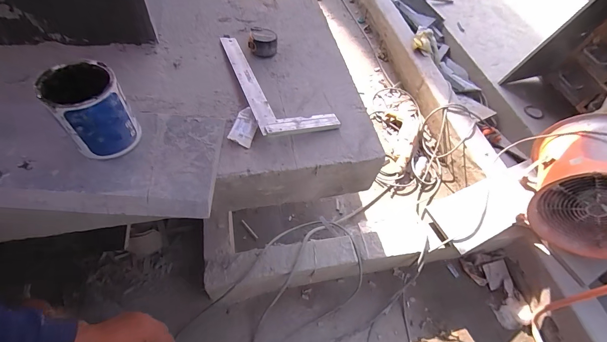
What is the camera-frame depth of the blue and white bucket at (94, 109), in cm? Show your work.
Edges: (54, 65), (125, 154)
True size parallel to the image plane ≈ 18.0 cm
Apparent size = sqrt((125 - 54)^2 + (154 - 65)^2) = 114 px
Focal length ≈ 300 px
Distance = focal length * true size / apparent size = 300 * 18.0 / 114 = 47.4 cm
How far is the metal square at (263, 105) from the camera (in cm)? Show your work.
Edges: (219, 37), (338, 128)
True size parallel to the image plane ≈ 33.5 cm
Apparent size = sqrt((338 - 219)^2 + (128 - 37)^2) = 150 px
Distance = focal length * true size / apparent size = 300 * 33.5 / 150 = 67.0 cm
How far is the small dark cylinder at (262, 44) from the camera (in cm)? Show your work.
Edges: (262, 27), (262, 57)
True size parallel to the image plane ≈ 7.3 cm
Apparent size = 57 - 27 = 30 px
Distance = focal length * true size / apparent size = 300 * 7.3 / 30 = 73.0 cm
